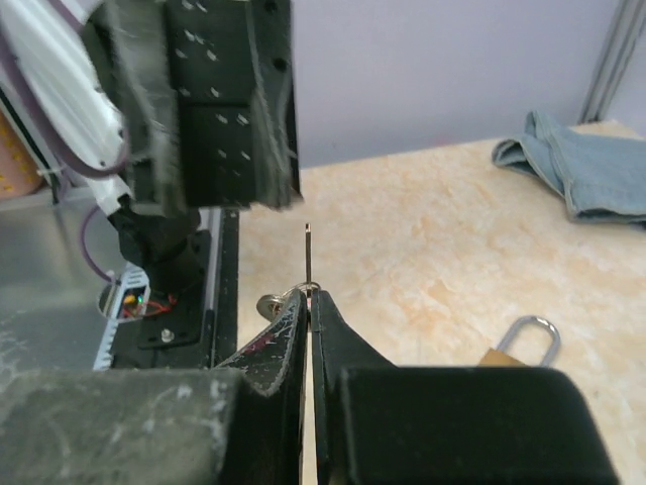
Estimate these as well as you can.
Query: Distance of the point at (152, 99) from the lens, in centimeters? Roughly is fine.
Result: 14 cm.
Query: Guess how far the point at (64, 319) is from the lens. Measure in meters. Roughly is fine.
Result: 0.49 m.
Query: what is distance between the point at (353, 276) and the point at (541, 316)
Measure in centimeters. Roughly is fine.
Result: 22 cm.
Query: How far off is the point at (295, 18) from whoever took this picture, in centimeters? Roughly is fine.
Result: 61 cm.
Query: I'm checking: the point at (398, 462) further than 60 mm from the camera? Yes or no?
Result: No.
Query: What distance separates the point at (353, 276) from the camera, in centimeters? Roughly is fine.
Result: 50 cm.
